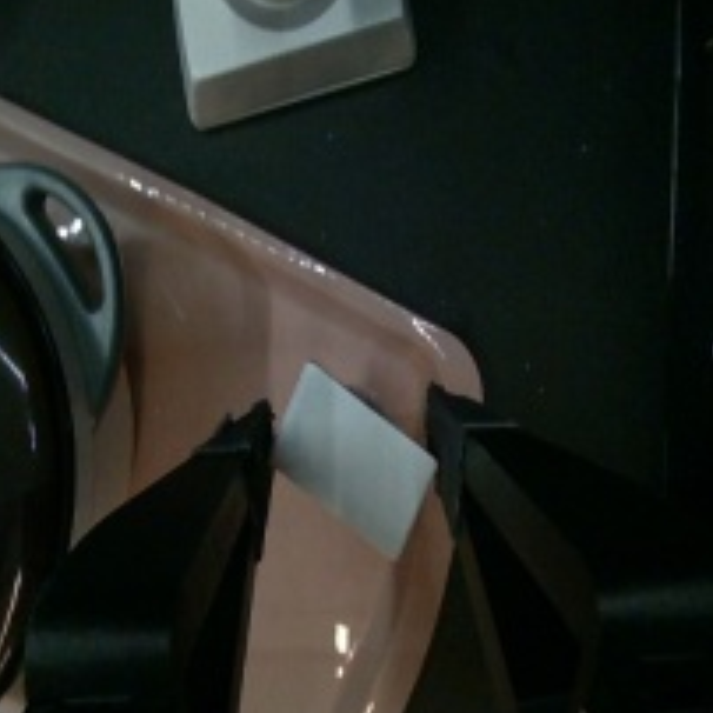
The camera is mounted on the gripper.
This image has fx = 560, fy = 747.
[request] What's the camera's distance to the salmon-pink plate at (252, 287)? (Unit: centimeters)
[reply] I'd say 16.4 centimeters.
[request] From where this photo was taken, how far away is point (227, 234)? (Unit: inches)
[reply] Somewhere near 6.2 inches.
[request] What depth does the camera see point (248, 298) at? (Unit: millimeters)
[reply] 164 millimeters or so.
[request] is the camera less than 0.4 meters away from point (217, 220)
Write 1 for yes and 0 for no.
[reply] 1
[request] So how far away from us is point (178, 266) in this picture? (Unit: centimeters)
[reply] 16.3 centimeters, roughly.
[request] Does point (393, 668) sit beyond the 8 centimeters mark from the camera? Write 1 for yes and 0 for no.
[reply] 1
